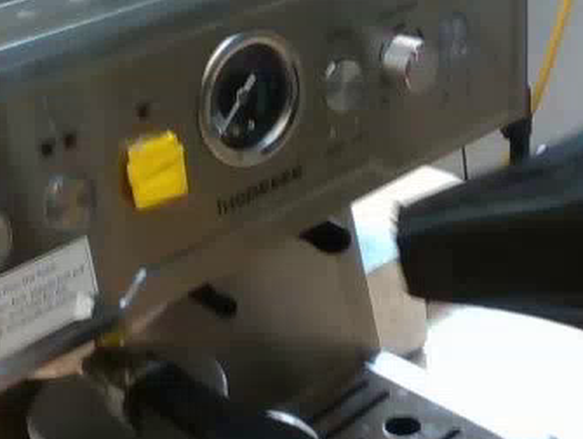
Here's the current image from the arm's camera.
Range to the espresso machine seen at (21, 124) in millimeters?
About 285 mm from the camera.
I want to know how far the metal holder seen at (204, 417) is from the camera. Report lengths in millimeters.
331 mm, roughly.
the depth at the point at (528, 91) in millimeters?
Close to 459 mm.
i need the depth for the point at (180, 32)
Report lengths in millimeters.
About 317 mm.
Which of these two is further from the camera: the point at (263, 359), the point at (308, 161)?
The point at (263, 359) is the farther one.
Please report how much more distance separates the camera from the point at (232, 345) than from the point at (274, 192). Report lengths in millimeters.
Close to 157 mm.
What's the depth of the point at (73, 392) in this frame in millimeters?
Looks like 426 mm.
